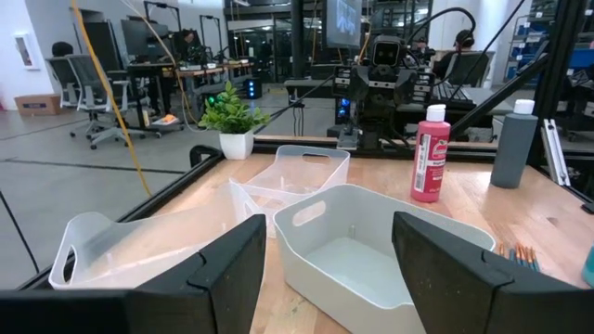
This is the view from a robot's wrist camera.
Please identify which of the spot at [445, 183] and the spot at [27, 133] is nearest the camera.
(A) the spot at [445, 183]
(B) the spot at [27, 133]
(A) the spot at [445, 183]
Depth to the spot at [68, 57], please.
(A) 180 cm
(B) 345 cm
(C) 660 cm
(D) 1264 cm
(B) 345 cm
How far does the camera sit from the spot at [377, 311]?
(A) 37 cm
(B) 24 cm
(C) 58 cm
(B) 24 cm
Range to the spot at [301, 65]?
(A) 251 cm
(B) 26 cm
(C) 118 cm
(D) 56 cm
(C) 118 cm
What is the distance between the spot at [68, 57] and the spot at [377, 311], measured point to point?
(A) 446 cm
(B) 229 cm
(A) 446 cm
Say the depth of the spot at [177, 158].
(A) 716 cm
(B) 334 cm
(B) 334 cm
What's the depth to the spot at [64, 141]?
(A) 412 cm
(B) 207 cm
(A) 412 cm
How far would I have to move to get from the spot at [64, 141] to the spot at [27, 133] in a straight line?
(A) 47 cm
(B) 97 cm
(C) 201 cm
(B) 97 cm
